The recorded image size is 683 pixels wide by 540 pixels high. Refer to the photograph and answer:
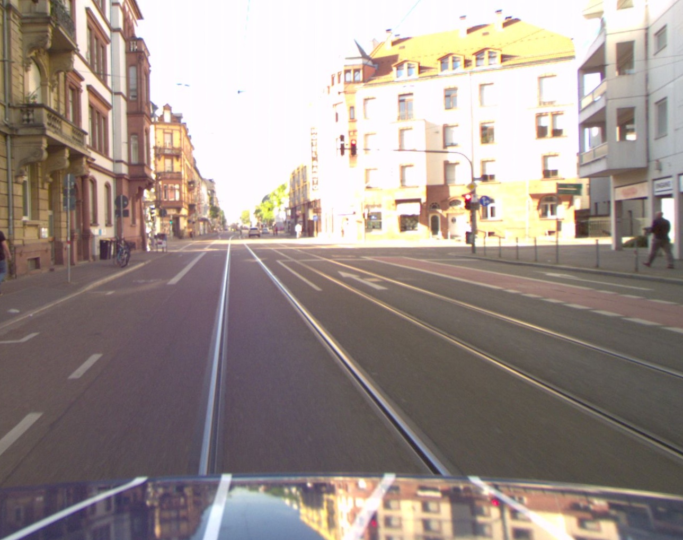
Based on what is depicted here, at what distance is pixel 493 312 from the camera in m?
9.88

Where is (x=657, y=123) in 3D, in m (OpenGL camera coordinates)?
(12.20, 6.00, -22.73)

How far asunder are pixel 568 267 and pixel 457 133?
31.7 meters

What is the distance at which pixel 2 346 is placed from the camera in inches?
258

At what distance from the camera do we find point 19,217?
43.0 ft

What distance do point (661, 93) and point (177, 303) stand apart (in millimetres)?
21226

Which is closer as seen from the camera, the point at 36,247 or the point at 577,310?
the point at 577,310

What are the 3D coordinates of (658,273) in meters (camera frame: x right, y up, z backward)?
(9.12, -0.02, -17.37)

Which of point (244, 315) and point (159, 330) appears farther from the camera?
point (244, 315)

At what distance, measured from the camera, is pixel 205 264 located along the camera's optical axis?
21.2 m

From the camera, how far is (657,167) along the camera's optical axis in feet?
74.8

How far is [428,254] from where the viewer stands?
1124 inches

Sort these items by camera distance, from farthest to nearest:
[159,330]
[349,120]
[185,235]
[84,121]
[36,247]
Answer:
[185,235] → [349,120] → [84,121] → [36,247] → [159,330]

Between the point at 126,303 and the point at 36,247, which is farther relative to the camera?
the point at 36,247

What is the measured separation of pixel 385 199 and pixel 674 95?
98.6ft

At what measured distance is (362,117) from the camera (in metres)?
49.5

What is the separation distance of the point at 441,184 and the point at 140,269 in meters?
35.5

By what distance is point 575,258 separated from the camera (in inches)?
926

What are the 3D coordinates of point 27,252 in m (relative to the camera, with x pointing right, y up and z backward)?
(-10.05, 0.48, -13.62)

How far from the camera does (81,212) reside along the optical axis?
19.7m

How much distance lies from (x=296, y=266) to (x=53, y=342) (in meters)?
13.1

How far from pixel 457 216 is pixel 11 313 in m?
44.4

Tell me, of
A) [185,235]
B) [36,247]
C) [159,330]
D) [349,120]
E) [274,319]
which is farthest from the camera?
[185,235]
